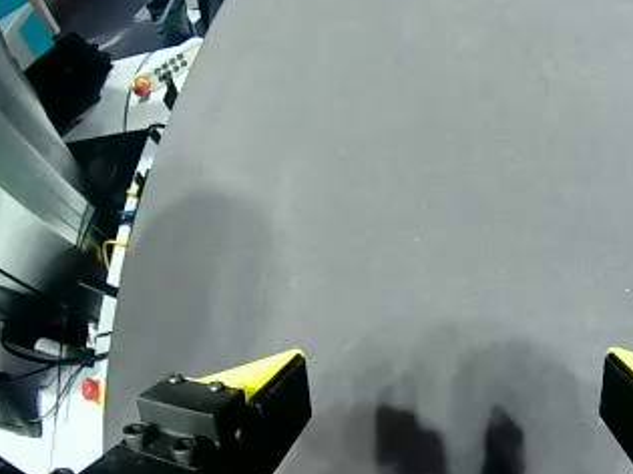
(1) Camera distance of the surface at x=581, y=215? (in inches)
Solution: I'd say 9.3 inches.
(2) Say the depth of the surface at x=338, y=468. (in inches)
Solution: I'd say 8.5 inches.
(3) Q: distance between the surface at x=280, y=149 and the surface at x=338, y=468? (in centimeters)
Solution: It comes to 22.2 centimeters.
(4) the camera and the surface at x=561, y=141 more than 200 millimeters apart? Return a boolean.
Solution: True
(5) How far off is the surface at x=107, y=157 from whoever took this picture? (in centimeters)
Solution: Roughly 70.7 centimeters.
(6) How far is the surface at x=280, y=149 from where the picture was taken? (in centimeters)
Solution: Its depth is about 31.8 centimeters.
